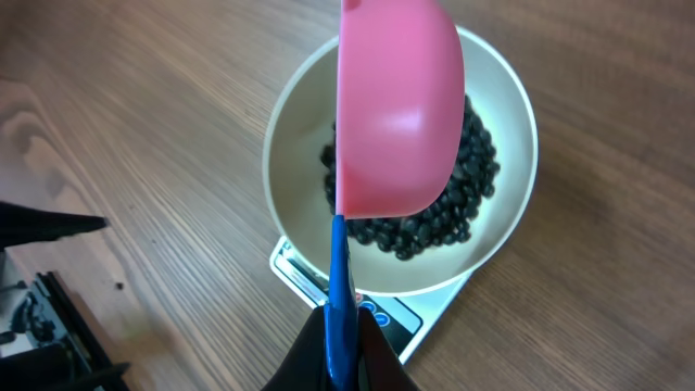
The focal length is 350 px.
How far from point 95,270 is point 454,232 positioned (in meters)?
0.48

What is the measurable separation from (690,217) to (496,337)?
0.15 m

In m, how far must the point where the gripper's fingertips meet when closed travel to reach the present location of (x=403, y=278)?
0.13

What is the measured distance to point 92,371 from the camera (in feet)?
1.40

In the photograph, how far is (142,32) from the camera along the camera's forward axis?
1.548 ft

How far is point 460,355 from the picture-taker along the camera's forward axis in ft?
0.92

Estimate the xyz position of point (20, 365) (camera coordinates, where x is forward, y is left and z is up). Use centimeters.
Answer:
(40.1, 37.1, -19.6)

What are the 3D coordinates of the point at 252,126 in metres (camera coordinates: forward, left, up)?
(0.382, 0.099, 0.074)

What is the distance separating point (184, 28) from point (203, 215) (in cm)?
23.9

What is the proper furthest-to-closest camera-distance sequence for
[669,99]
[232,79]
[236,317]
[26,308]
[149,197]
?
[26,308] → [149,197] → [232,79] → [236,317] → [669,99]

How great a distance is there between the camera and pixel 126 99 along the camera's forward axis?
47.4 centimetres

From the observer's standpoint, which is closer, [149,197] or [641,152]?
[641,152]

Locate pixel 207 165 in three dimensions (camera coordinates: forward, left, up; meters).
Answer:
(0.405, 0.156, 0.034)

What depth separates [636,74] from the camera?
0.812 ft

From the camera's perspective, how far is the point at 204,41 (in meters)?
0.42

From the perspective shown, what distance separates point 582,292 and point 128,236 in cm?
49.2

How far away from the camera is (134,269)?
44.2cm

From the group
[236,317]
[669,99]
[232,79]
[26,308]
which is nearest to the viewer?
[669,99]

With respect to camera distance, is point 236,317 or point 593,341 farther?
point 236,317

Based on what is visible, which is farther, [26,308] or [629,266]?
[26,308]

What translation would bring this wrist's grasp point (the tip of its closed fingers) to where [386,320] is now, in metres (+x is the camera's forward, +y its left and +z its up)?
(0.190, -0.034, -0.067)

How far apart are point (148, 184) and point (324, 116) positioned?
29.2 centimetres

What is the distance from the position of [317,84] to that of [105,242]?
397 mm

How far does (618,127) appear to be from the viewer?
249 millimetres

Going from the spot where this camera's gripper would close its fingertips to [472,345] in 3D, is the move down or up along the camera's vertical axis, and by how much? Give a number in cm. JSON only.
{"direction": "down", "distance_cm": 8.4}

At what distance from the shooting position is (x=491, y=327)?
27.2cm

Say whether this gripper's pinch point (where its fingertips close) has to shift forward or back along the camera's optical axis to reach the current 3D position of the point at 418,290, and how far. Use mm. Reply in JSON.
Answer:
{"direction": "forward", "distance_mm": 99}
